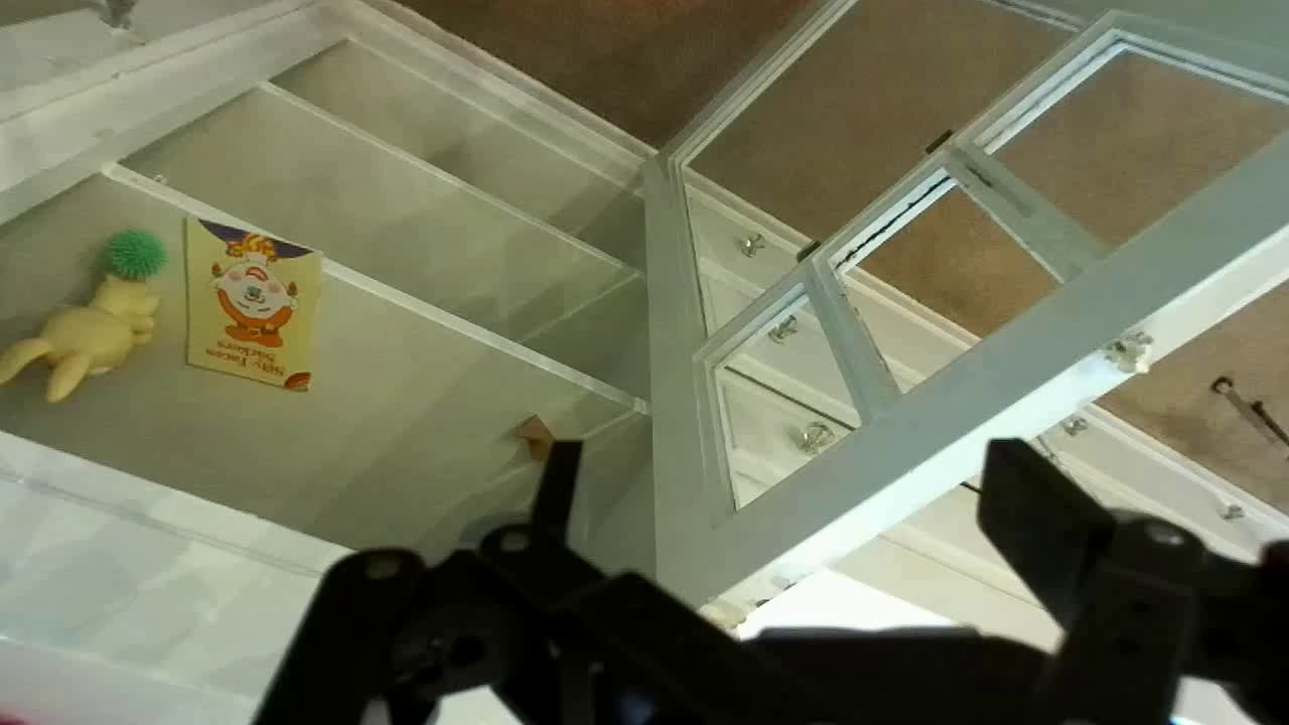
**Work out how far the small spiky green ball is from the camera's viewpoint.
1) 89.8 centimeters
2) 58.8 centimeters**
2)

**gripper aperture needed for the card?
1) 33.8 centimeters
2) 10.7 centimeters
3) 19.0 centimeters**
2)

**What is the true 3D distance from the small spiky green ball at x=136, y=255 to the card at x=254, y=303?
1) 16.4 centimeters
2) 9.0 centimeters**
2)

